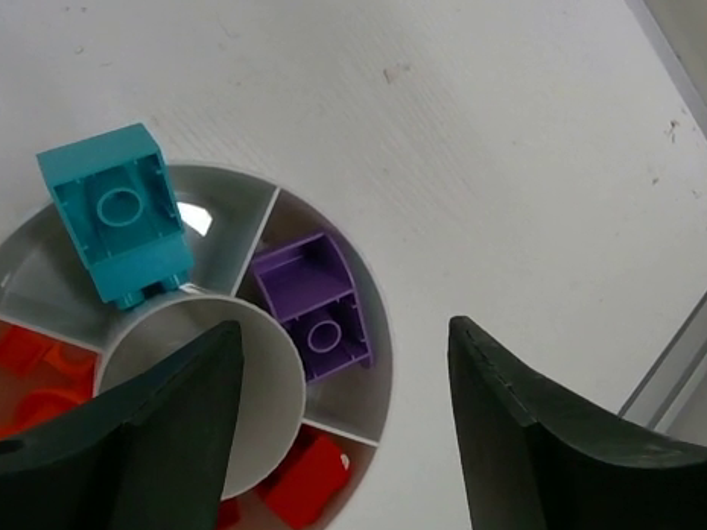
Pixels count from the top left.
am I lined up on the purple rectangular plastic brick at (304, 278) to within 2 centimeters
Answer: no
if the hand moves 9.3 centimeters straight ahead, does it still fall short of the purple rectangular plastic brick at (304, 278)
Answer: no
